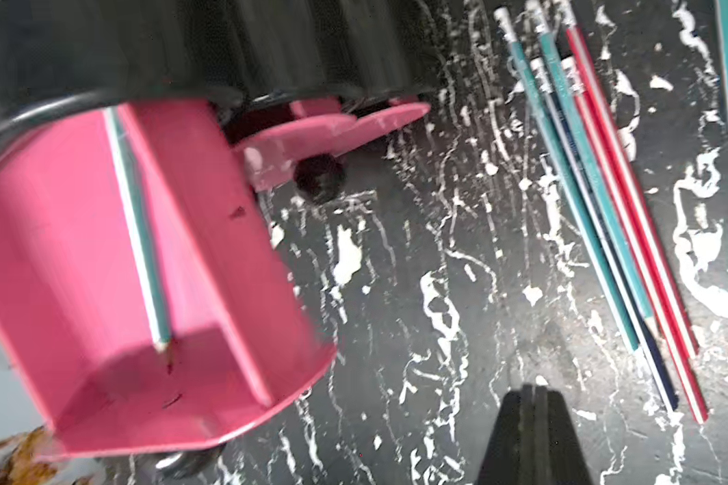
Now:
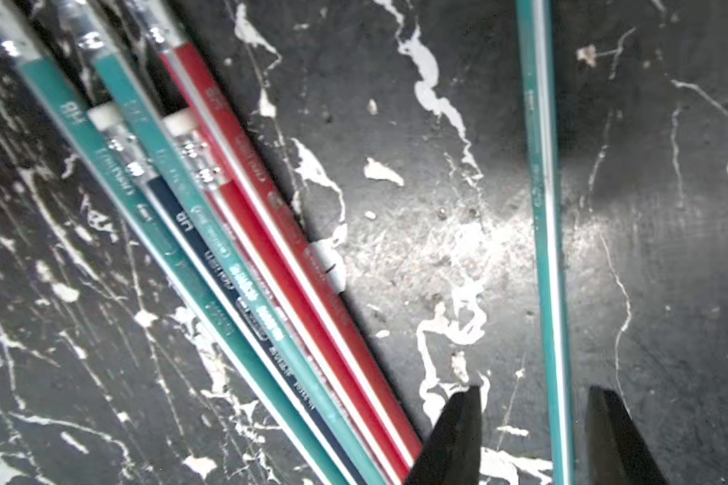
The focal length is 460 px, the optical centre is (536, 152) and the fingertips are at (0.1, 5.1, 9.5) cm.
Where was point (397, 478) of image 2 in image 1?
[658, 304]
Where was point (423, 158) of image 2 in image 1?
[684, 73]
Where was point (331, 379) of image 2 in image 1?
[623, 216]
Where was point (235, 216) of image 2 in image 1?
[585, 110]
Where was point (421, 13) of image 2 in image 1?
out of view
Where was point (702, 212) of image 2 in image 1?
out of view
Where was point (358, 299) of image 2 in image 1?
[641, 165]
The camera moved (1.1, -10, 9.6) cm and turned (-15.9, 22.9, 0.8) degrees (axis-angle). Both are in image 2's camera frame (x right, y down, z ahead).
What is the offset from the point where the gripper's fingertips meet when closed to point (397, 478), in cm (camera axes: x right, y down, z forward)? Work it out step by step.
Match in image 1: (658, 304)
Lens distortion: small
With the camera's turn undone = (658, 304) rotated by (15.9, -22.9, -0.8) degrees = (470, 167)
Shift in y = 167 − 478 = -311 px
Pixels from centre = 167 − 152 = 15 px
Depth = (focal length × move down − pixels from centre × move ahead) ÷ shift = (460 × (-10) − 15 × 9.6) ÷ (-311) = (-4600 − 144) ÷ (-311) = -4744 ÷ (-311) = 15.3 cm
Right of the camera ≈ -4.6 cm
Down from the camera ≈ 10.2 cm
From the fingertips = (right, down, depth) − fingertips = (-4.6, 10.2, 15.3) − (0.1, 5.1, 9.5) = (-4.7, 5.1, 5.8) cm
Between the fingers? no
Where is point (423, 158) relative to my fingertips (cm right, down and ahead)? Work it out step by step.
Match in image 1: (684, 73)
Lens distortion: small
With the camera's turn undone = (684, 73) rotated by (15.9, -22.9, -0.8) degrees = (497, -64)
Shift in y = -64 − 158 = -222 px
Pixels from centre = -64 − 152 = -216 px
Depth = (focal length × move down − pixels from centre × move ahead) ÷ shift = (460 × (-10) − (-216) × 9.6) ÷ (-222) = (-4600 − (-2073.6)) ÷ (-222) = -2526.4 ÷ (-222) = 11.4 cm
Right of the camera = (x − centre x) × depth ÷ focal length = (423 − 536) × 11.4 ÷ 460 = -2.8 cm
Down from the camera = (y − centre y) × depth ÷ focal length = (158 − 152) × 11.4 ÷ 460 = 0.1 cm
From the fingertips = (right, down, depth) − fingertips = (-2.8, 0.1, 11.4) − (0.1, 5.1, 9.5) = (-2.9, -5.0, 1.9) cm
Between the fingers? no
